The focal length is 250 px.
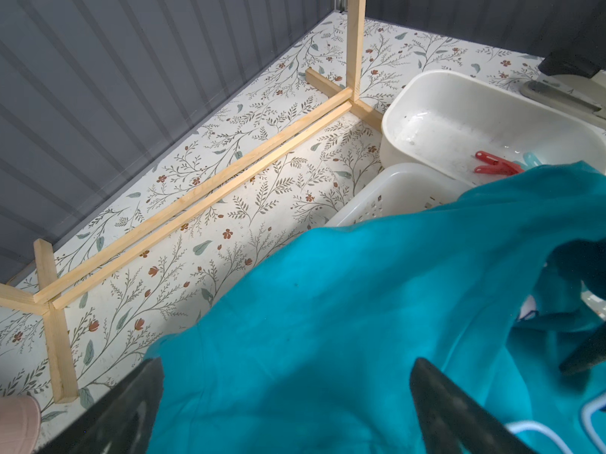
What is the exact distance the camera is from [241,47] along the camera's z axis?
561 mm

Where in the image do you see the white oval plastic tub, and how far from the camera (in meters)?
[431, 90], 0.407 meters

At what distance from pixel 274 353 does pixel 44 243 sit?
509mm

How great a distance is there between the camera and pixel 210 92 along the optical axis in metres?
0.555

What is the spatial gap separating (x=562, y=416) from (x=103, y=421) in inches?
8.61

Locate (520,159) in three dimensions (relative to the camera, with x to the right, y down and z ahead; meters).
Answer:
(0.313, -0.091, 0.395)

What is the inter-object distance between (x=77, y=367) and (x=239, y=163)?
0.351m

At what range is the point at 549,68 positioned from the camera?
42.6cm

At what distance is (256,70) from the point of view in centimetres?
62.2

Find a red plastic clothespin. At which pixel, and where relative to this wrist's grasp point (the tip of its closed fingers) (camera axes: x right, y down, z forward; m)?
(495, 165), offset (0.282, -0.134, 0.293)

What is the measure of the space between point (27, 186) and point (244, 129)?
0.372m

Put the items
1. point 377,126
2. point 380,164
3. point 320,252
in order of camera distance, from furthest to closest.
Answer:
point 377,126
point 380,164
point 320,252

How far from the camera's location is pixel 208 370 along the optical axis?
0.146 metres

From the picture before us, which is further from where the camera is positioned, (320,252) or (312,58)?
(312,58)

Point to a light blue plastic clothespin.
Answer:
(531, 159)

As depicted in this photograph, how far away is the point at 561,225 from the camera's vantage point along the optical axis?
168 mm

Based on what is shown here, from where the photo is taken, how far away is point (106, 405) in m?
0.067

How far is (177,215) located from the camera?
1.322ft

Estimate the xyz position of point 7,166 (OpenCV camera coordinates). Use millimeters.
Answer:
(-443, -86, 348)

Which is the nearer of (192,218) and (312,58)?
(192,218)
